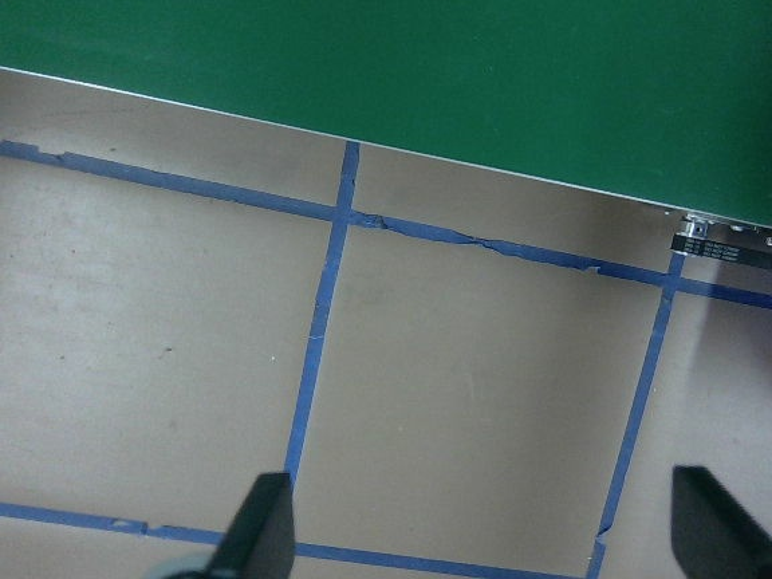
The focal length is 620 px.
Find the gripper displacement, left-right and up-down in the camera view, that aligns it with the green conveyor belt located at (404, 44).
Left: 2.7 cm, up: 15.4 cm.
How far is it, along the gripper's heading, from the fingertips to the green conveyor belt located at (404, 44)?
Around 17.9 cm.
